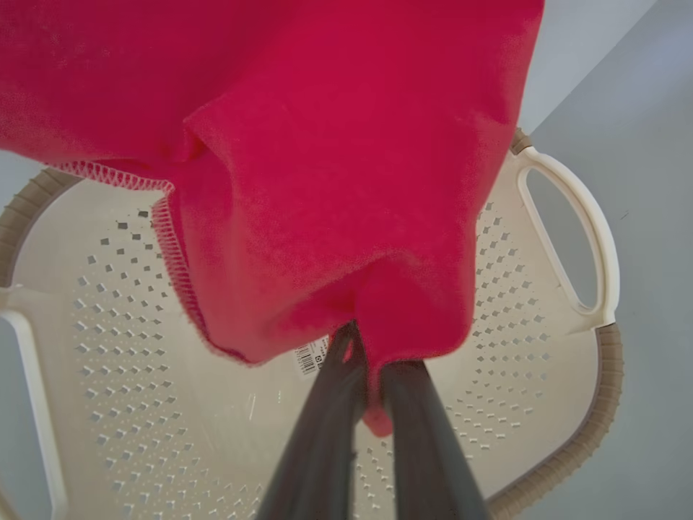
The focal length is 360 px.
1. Find the real distance, not the image one, between pixel (x=685, y=62) and pixel (x=294, y=385). Measure in meters. Roughly is fine. Reply in plain English.
Pixel (x=685, y=62) and pixel (x=294, y=385) are 0.64 meters apart.
2. Depth-wise, pixel (x=294, y=385) or pixel (x=571, y=410): which comes first? Reply in plain English.
Comparing pixel (x=294, y=385) and pixel (x=571, y=410), the smaller distance from the camera belongs to pixel (x=571, y=410).
3. Given 0.8 meters, is pixel (x=685, y=62) nearer the camera than that? True or false?
true
4. What depth would a depth sensor at the camera report for pixel (x=587, y=451) (meters)? Roughly is fine. Reply in plain English.
The range from the camera to pixel (x=587, y=451) is 0.15 meters.
5. Is pixel (x=147, y=414) nearer than 0.3 meters to the camera or not? True or false?
true
6. Of the two, pixel (x=218, y=488) and pixel (x=580, y=167), which one is farther back? Reply in plain English.
Comparing pixel (x=218, y=488) with pixel (x=580, y=167), the object at greater depth is pixel (x=580, y=167).
7. How far is pixel (x=580, y=167) located from pixel (x=587, y=451) (meters)? Roughly is fine. Reply in plain English.
Measured point to point, pixel (x=580, y=167) and pixel (x=587, y=451) are 0.31 meters apart.
